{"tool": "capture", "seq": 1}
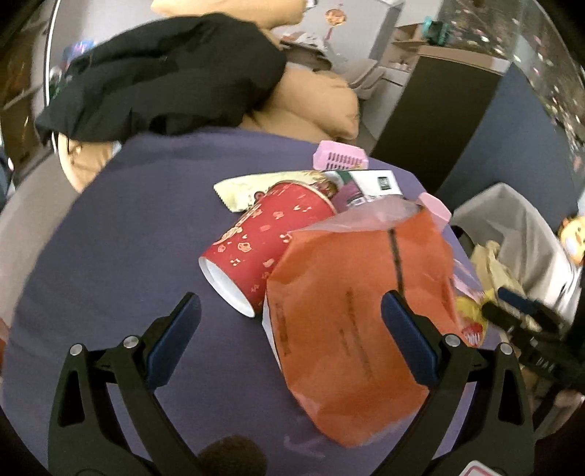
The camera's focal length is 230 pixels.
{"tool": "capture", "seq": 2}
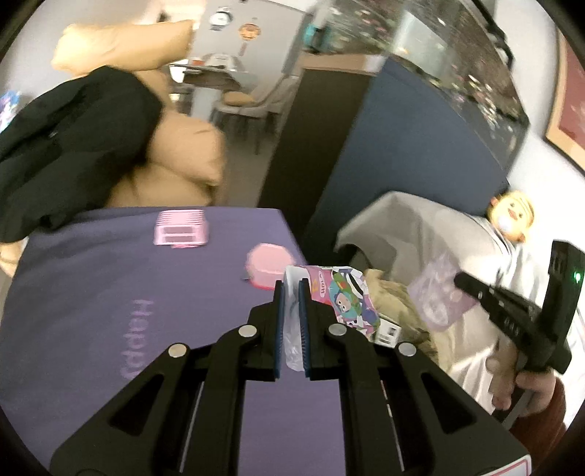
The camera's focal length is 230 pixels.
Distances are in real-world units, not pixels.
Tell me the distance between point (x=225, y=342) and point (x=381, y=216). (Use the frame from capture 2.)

Just about 50.4 centimeters.

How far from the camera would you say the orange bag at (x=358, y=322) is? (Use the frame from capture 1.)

That's 11.2 centimeters.

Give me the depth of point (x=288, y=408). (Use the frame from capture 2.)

Somewhere near 18.6 centimeters.

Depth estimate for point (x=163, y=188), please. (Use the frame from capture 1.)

I'd say 21.3 centimeters.

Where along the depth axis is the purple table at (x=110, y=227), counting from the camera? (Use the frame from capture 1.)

Depth: 16.2 centimeters.

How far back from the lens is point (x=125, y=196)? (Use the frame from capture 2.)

Estimated at 41.5 centimeters.

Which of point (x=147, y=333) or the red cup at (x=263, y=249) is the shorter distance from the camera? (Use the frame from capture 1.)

Going with point (x=147, y=333).

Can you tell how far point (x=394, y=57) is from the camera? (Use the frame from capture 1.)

It's 225.5 centimeters away.

